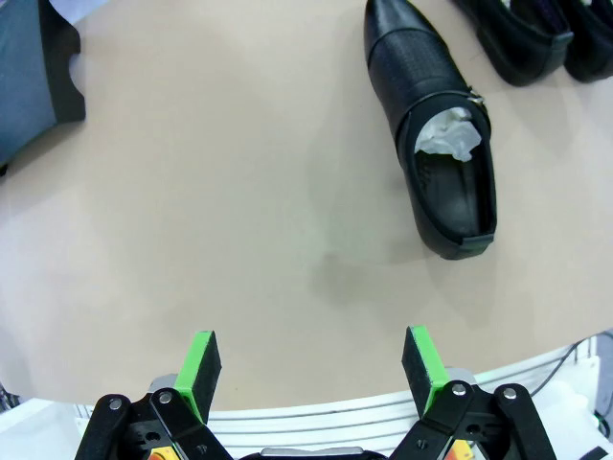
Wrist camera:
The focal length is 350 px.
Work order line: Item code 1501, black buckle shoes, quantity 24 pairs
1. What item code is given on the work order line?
1501
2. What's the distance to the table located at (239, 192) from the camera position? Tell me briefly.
Approximately 35.7 cm.
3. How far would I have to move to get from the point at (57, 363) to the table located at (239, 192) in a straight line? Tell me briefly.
It comes to 41.8 cm.
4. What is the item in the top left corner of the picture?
A dark, curved-edged object
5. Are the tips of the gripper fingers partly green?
Yes, both gripper fingers have bright green on them.
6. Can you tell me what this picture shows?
A two-fingered gripper with green-edged tips faces a beige tabletop holding a black buckled shoe with crumpled white paper inside, with more black footwear at the top right and a dark object at the top left.
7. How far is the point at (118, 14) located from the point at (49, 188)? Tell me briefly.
roughly 27.0 cm
